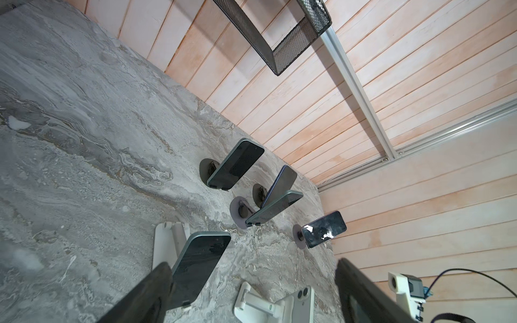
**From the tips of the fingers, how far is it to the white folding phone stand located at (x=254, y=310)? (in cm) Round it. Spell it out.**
Forty centimetres

